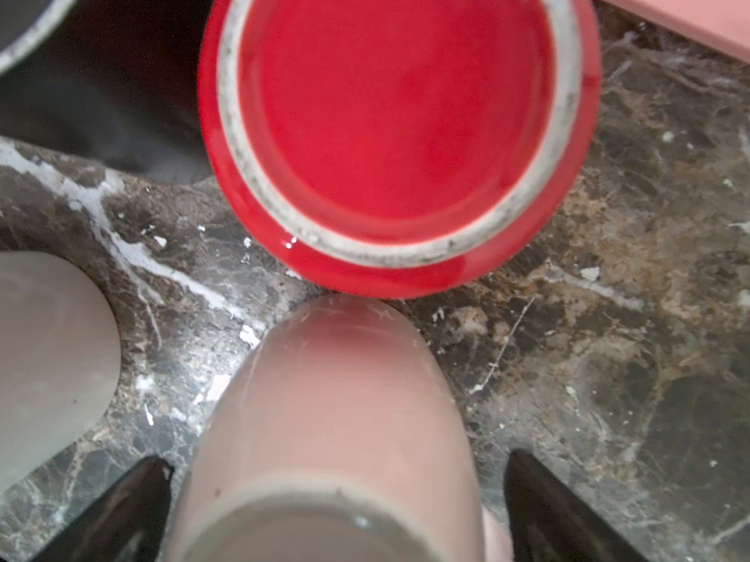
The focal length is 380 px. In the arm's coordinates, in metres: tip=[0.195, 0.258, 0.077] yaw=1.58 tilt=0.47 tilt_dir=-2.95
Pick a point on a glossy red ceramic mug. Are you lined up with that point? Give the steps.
Glossy red ceramic mug: pixel (400, 98)
Going straight down, the gripper lands at: (350, 384)
Gap right in the image ≈ 0.014 m
Gap up in the image ≈ 0.081 m
Image right, in the arm's axes = (cos(yaw), sin(yaw)) = (cos(1.58), sin(1.58)) = (-0.009, 1.000)
Image up, in the arm's axes = (-sin(yaw), cos(yaw)) = (-1.000, -0.009)
Move = gap right × image right + gap up × image up = 0.014 × (-0.009, 1.000) + 0.081 × (-1.000, -0.009) = (-0.081, 0.013) m
Goal = tip + move = (0.195, 0.258) + (-0.081, 0.013) = (0.114, 0.271) m
Length of the move = √((-0.081)² + 0.013²) = 0.082 m
Lined up (within 0.02 m)? 0.082 ≥ 0.02, so no
